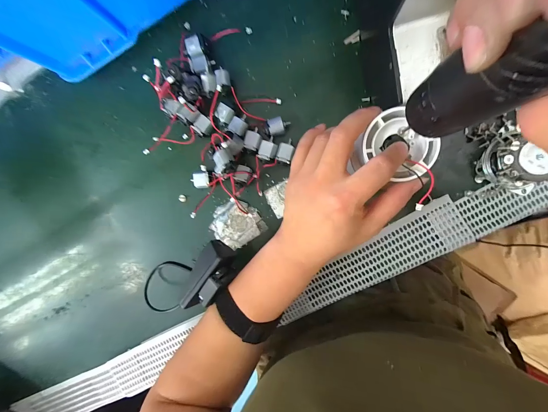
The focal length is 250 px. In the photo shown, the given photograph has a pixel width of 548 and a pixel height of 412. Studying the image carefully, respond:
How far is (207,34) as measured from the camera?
0.893ft

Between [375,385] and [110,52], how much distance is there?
38.2 cm

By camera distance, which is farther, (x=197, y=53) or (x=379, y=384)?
(x=197, y=53)

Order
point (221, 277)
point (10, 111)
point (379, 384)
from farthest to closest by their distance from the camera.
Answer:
point (10, 111)
point (221, 277)
point (379, 384)

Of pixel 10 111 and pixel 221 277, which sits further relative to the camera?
pixel 10 111

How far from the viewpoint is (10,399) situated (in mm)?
361

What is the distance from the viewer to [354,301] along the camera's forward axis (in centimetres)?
30.0

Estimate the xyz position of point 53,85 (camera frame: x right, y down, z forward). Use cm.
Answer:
(-26.4, -14.4, 29.5)

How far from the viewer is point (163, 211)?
0.35 metres

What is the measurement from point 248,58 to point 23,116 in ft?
0.97

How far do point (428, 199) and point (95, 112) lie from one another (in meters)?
0.39

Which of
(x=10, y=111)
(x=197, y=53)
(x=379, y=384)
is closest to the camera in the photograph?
(x=379, y=384)

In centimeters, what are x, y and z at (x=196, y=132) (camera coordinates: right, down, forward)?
(-8.6, -8.2, 27.4)

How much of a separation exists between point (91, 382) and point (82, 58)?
0.42m

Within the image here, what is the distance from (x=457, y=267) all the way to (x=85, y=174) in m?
0.56

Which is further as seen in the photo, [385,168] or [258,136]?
[258,136]

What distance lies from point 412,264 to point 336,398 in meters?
0.17

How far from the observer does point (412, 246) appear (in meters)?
0.27

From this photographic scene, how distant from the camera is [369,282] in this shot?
274 millimetres

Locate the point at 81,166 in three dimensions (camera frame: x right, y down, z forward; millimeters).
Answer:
(-250, -51, 320)

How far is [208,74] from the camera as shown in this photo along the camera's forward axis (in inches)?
10.22

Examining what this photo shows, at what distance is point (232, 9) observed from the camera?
0.882ft

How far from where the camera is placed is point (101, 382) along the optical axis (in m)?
0.34
